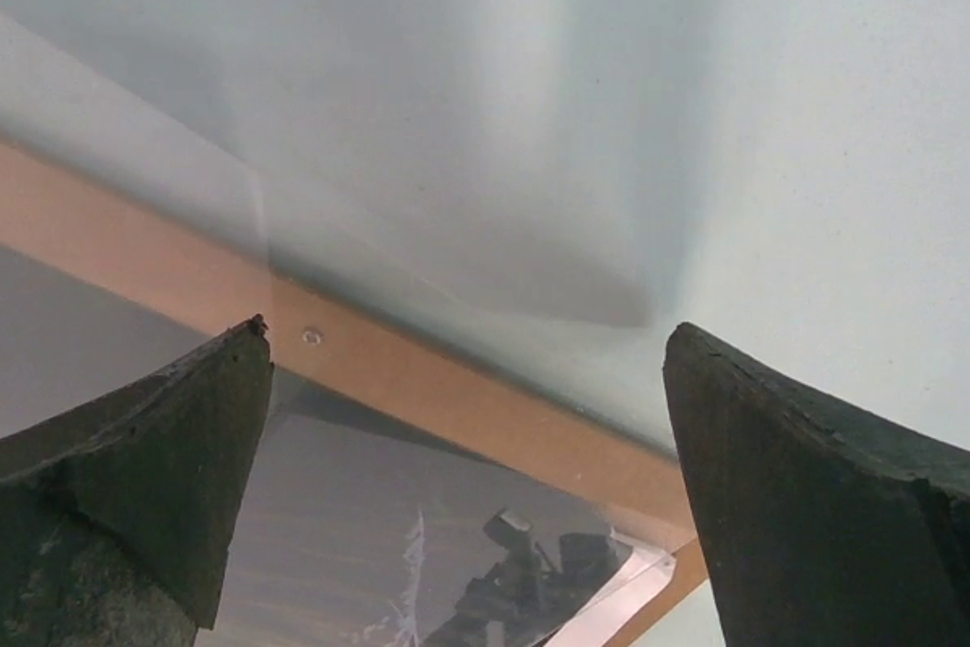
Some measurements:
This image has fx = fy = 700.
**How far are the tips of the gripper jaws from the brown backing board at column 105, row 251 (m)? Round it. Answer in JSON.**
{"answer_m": 0.09}

